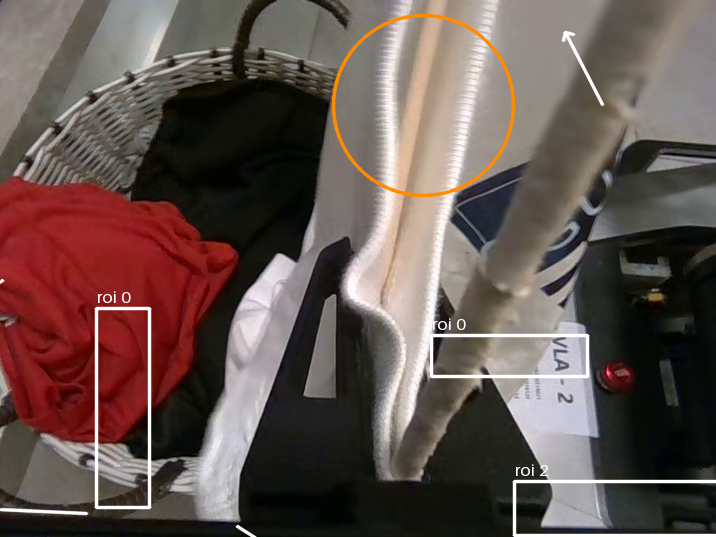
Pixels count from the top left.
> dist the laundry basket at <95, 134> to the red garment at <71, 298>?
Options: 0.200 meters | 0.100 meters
0.200 meters
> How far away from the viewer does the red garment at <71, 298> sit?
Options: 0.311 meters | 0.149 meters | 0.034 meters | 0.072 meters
0.311 meters
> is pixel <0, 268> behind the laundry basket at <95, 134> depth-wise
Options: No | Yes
No
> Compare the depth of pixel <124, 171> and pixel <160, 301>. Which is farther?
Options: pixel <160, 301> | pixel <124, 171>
pixel <124, 171>
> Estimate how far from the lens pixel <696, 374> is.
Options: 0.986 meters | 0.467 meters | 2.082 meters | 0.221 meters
0.467 meters
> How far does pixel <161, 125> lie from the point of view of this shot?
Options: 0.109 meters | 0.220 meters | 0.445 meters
0.445 meters
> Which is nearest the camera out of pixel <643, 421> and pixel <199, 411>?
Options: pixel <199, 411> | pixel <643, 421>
pixel <199, 411>
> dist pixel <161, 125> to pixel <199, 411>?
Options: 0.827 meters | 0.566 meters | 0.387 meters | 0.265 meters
0.265 meters
